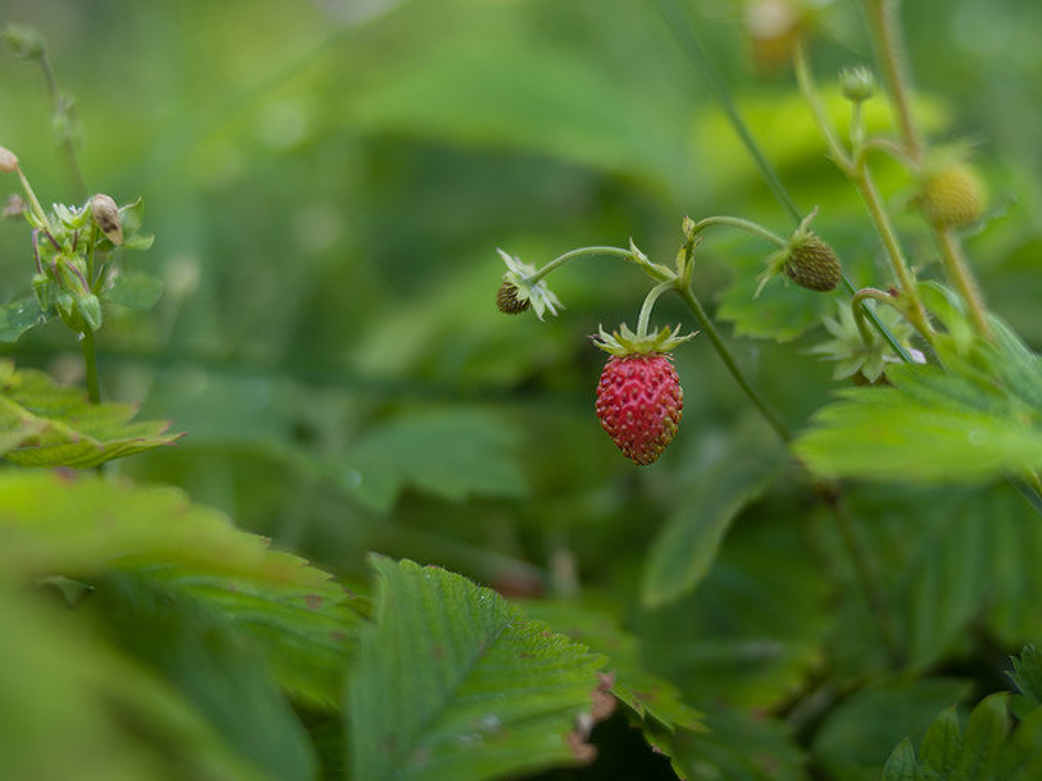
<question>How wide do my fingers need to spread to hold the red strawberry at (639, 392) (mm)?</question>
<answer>9</answer>
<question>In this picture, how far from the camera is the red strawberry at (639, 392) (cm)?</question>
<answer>15.3</answer>
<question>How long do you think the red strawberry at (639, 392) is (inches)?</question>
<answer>0.6</answer>
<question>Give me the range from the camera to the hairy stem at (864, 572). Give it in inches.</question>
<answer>6.9</answer>
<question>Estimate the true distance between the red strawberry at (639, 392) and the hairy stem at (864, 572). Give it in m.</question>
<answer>0.042</answer>
